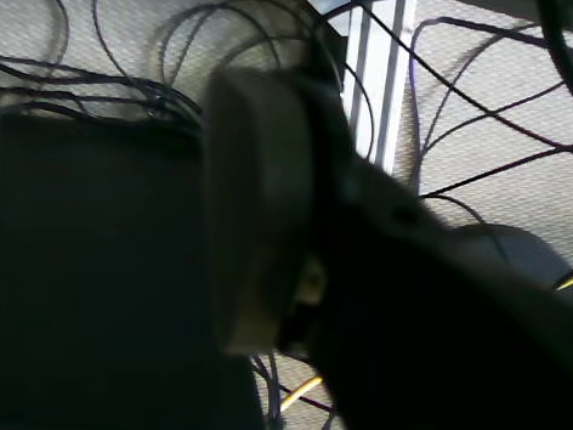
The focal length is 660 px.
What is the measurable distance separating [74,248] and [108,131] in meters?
0.240

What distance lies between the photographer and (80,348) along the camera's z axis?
0.324 meters

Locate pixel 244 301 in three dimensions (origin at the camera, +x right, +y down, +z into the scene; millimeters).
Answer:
(-7, 13, 99)

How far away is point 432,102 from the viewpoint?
2.494ft

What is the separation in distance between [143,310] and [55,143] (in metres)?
0.274

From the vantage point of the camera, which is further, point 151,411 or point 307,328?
point 151,411

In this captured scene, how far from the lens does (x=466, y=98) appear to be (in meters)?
0.765

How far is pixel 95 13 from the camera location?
2.100ft

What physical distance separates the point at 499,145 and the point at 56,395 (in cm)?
62.0

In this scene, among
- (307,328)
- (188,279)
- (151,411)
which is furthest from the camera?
(188,279)

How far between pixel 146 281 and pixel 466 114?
0.490m

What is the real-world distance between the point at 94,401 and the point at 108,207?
210mm

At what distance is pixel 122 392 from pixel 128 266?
4.50 inches

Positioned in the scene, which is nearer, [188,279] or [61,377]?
[61,377]

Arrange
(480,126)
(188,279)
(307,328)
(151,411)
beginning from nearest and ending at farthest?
(307,328), (151,411), (188,279), (480,126)

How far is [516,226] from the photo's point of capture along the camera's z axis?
2.754ft

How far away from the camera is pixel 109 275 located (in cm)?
39.1

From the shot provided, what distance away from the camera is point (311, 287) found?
99 millimetres

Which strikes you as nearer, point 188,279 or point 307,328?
point 307,328

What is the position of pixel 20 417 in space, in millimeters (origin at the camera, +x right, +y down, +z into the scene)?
(-115, 89, 276)

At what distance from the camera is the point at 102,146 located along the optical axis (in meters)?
0.589

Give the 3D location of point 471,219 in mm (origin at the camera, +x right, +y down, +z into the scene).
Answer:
(200, 2, 828)

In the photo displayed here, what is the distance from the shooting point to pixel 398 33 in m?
0.690
